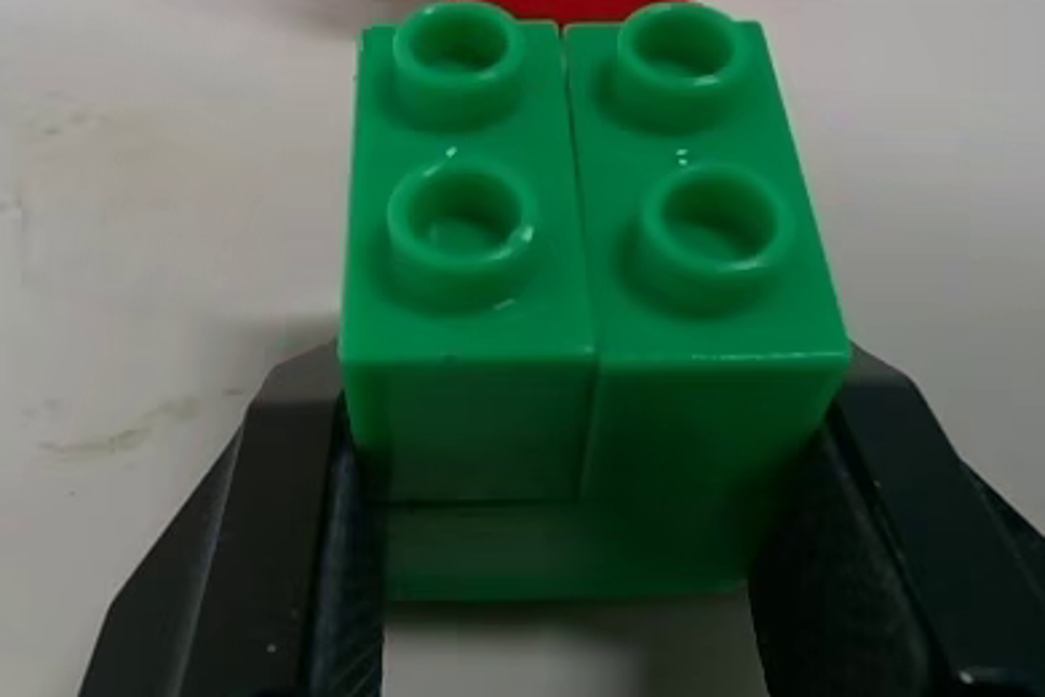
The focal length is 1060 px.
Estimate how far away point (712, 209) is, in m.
0.075
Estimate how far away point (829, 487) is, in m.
0.072
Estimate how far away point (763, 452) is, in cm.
7.5
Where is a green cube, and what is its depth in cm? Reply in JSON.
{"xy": [466, 335], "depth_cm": 7.0}
